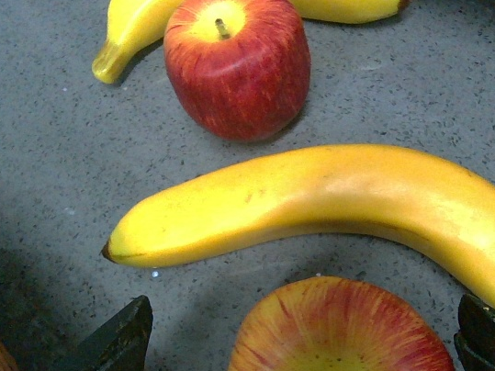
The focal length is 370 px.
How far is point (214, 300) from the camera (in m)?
0.18
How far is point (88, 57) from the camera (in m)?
0.26
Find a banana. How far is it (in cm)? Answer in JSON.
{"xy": [409, 196], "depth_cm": 14.1}
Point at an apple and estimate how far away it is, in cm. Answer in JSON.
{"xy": [238, 54], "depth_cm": 14.9}
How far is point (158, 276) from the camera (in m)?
0.18
